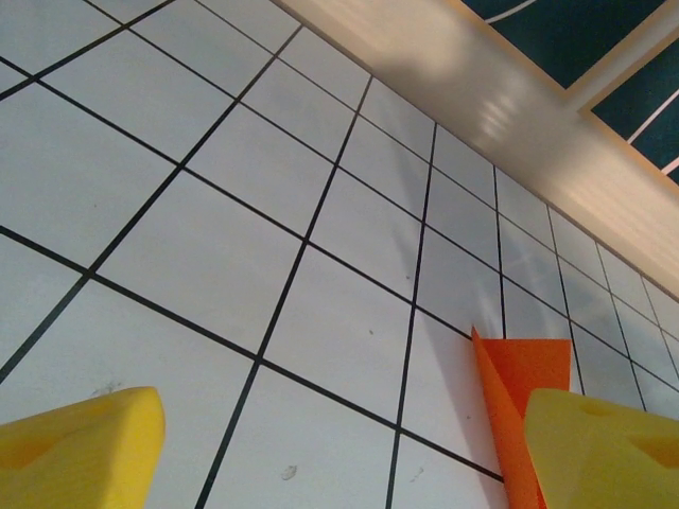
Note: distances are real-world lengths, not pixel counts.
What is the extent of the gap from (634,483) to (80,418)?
0.302 feet

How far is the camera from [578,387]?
38.7 centimetres

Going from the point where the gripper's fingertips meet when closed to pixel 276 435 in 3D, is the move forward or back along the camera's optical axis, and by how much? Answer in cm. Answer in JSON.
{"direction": "forward", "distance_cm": 12.6}

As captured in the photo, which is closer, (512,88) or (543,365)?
(543,365)

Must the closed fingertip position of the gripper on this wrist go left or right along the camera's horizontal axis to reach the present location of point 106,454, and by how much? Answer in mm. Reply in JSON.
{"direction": "left", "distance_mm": 42}

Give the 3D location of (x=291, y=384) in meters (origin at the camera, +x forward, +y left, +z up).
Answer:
(0.240, 0.027, -0.073)

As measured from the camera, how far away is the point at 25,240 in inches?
8.11

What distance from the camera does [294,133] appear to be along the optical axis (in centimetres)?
36.6

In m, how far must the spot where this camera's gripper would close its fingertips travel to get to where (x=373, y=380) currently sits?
0.185

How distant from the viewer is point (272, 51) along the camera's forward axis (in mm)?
420

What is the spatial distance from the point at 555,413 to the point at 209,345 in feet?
0.603

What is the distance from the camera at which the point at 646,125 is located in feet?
1.708

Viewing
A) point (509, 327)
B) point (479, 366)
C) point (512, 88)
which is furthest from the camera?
point (512, 88)

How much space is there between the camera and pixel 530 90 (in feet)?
1.690

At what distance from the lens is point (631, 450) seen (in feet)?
0.214

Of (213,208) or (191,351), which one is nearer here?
(191,351)

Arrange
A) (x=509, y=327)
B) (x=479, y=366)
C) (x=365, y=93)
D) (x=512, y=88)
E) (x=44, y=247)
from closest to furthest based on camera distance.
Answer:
1. (x=44, y=247)
2. (x=479, y=366)
3. (x=509, y=327)
4. (x=365, y=93)
5. (x=512, y=88)

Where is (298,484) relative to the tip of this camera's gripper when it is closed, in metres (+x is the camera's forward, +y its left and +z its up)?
(0.119, 0.021, -0.082)

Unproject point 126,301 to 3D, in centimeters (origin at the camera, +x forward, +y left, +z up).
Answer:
(21.6, 10.9, -2.3)

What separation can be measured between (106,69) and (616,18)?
511mm

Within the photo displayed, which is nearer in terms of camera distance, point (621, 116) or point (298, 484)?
point (298, 484)

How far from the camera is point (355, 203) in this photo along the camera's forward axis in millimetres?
359

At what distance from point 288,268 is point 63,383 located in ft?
0.464

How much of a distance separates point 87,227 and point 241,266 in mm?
87

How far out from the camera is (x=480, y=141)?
1.858ft

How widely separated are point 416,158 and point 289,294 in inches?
10.06

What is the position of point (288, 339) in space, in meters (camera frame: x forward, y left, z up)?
(0.254, 0.030, -0.050)
